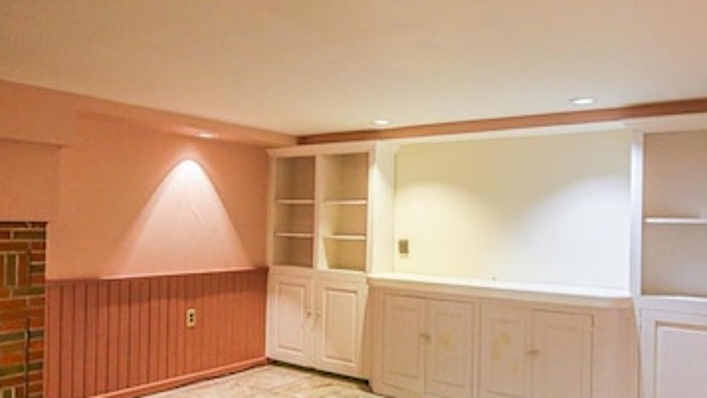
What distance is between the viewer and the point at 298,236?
5.61 metres

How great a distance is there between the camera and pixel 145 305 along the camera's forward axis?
4554mm

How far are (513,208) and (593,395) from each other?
1.53 metres

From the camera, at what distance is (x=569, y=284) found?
4.38 meters

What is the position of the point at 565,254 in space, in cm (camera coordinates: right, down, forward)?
(161, 42, 441)

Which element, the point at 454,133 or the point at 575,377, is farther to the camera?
the point at 454,133

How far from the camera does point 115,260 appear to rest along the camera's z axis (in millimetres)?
4425

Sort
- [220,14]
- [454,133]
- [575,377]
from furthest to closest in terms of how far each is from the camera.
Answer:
[454,133] > [575,377] > [220,14]

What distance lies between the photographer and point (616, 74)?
310cm

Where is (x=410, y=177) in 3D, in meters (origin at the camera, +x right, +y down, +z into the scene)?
(0.52, -0.19, 5.27)

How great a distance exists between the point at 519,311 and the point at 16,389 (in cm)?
341

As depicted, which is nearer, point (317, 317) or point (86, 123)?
point (86, 123)

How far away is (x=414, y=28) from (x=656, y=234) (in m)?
2.56

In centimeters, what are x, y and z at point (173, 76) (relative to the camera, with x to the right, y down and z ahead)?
(-103, -70, 334)

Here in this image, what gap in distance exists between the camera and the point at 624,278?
4.15 metres

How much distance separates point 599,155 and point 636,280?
3.24 feet

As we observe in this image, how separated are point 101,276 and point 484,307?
2.86 meters

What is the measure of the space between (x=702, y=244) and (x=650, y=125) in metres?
0.87

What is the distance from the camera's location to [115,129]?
4.43 metres

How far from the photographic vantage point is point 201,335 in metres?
4.97

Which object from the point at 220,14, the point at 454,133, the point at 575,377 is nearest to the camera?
the point at 220,14

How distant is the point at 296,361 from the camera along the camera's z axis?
5401mm

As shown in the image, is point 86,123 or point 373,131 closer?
point 86,123
